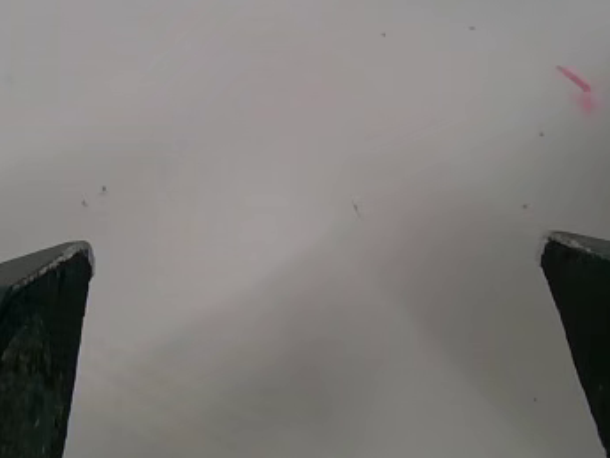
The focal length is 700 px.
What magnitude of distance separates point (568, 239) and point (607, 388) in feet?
0.073

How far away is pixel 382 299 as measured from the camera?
0.580 feet

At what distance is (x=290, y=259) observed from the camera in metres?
0.184

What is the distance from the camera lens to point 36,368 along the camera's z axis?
0.253ft

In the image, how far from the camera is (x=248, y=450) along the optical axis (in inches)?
6.04

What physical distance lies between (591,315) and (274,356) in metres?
0.089

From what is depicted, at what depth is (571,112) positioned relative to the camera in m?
0.222

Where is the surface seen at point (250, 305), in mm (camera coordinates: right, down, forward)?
(-14, 19, 176)

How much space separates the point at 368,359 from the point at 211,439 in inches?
1.59

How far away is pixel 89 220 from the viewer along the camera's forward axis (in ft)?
0.611

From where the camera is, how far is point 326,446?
15.4cm

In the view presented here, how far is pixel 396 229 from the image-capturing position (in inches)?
7.48

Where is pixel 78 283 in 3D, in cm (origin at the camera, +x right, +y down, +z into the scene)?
(-3.2, 0.8, 9.7)

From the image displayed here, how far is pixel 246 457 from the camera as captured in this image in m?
0.152

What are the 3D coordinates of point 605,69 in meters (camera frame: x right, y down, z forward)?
(0.098, -0.052, 0.234)
